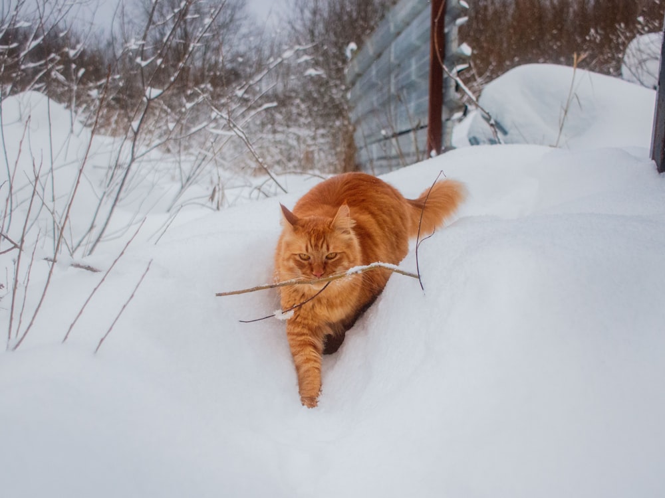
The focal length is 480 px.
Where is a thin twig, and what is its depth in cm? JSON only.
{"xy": [320, 280], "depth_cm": 58.9}
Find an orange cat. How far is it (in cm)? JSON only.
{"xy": [344, 246], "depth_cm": 77.7}
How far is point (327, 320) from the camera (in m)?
0.75
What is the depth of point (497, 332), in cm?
46.2
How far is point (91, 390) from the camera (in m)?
0.46
